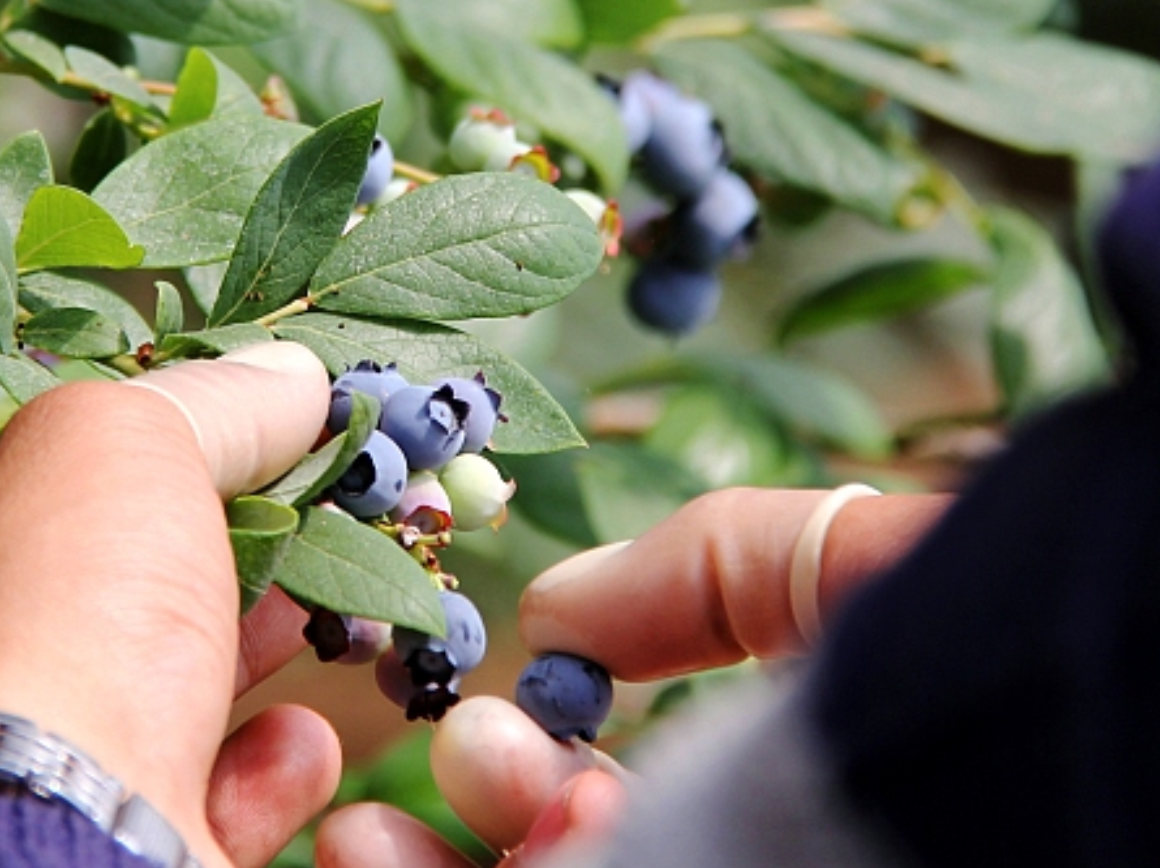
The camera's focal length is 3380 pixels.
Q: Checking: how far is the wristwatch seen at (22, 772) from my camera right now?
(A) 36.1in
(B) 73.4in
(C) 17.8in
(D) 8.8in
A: (C) 17.8in
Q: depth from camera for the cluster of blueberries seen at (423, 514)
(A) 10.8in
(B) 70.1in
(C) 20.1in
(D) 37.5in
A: (C) 20.1in
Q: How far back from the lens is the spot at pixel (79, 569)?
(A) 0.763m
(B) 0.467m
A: (B) 0.467m
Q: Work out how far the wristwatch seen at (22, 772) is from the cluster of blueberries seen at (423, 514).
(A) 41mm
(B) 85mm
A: (B) 85mm
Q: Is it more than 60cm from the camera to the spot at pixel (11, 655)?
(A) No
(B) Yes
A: (A) No
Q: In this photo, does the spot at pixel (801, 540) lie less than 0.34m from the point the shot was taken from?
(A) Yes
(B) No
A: (B) No
